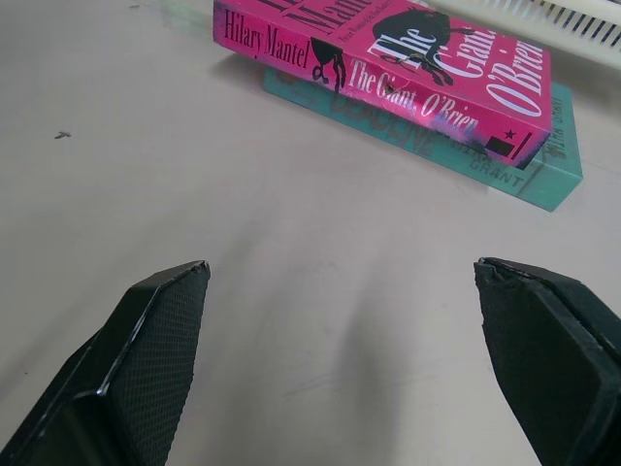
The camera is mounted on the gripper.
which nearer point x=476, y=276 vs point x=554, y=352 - point x=554, y=352
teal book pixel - x=544, y=176
